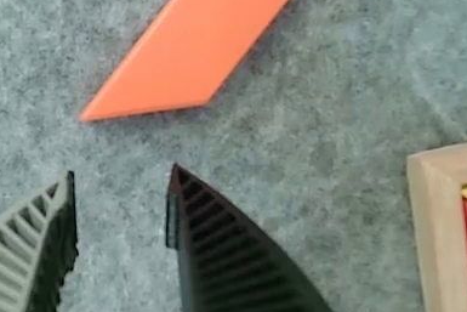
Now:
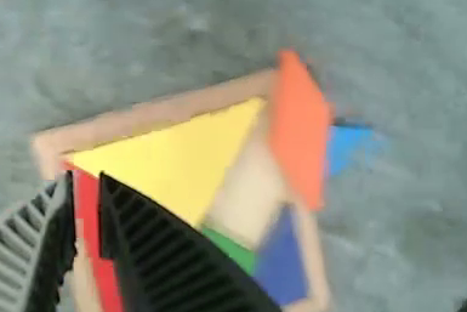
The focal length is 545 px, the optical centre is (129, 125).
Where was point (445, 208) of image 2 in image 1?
out of view
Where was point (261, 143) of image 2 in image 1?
out of view
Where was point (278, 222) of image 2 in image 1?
out of view
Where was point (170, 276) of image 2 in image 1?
on the gripper
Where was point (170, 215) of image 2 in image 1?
on the gripper
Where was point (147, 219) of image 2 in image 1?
on the gripper
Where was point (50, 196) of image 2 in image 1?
on the gripper
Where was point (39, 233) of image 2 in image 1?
on the gripper
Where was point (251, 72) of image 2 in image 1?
out of view
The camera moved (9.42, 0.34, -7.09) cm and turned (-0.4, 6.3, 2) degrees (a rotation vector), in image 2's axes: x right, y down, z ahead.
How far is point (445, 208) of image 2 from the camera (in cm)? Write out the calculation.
Same point in image 1: out of view, so can't triangulate
Estimated depth ≈ 26.7 cm
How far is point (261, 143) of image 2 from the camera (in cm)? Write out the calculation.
Same point in image 1: out of view, so can't triangulate
Estimated depth ≈ 25.3 cm
